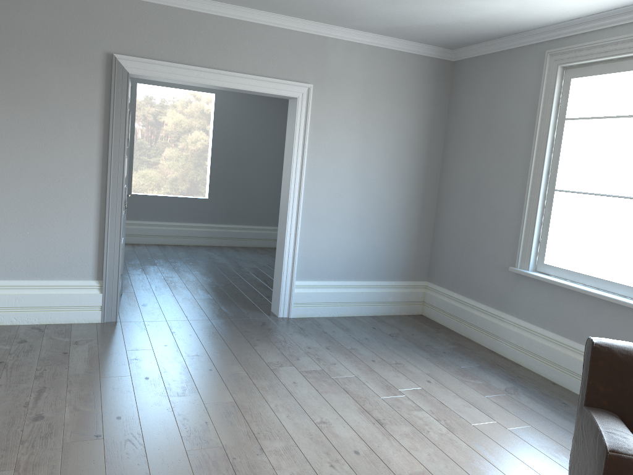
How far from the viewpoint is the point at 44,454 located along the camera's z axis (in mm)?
2611

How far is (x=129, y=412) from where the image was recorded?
3.10 meters

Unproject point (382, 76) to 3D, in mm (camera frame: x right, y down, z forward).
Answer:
(637, -1525, 5308)

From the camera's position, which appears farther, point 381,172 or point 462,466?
point 381,172

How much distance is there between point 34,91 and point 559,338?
4456 millimetres

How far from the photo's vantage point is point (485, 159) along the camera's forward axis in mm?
5093

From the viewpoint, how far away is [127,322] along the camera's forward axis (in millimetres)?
4681

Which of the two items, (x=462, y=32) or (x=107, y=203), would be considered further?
(x=462, y=32)

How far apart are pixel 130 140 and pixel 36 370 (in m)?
5.36

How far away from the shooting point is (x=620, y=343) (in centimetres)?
255

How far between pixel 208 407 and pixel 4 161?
2.54 meters

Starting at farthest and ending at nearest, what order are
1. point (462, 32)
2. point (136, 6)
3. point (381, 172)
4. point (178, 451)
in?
point (381, 172), point (462, 32), point (136, 6), point (178, 451)

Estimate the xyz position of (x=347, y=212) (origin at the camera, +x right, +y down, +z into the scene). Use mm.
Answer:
(301, -211, 5385)

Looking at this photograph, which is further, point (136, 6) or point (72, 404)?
point (136, 6)

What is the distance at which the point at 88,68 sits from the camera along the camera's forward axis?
4.32 m

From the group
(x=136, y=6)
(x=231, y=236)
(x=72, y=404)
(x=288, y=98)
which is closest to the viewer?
(x=72, y=404)

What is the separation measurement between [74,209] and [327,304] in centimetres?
247

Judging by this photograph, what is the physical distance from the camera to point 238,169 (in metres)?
9.00

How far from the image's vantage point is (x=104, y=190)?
4501mm

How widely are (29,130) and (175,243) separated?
4625 millimetres

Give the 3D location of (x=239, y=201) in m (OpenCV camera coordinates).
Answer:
(-1.28, -0.53, 9.10)

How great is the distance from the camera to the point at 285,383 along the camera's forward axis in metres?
3.72

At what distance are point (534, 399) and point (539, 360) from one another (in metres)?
0.60
